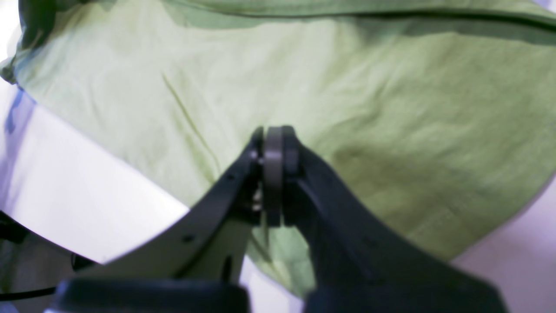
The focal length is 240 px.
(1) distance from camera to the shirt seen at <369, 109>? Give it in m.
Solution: Around 0.15 m.
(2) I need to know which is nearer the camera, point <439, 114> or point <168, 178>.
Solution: I'd say point <439, 114>.
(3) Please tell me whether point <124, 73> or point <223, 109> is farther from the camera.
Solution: Farther: point <124, 73>
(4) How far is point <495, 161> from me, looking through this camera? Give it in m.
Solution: 0.13 m or so.
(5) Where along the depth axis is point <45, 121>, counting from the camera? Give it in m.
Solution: 0.26 m, roughly.
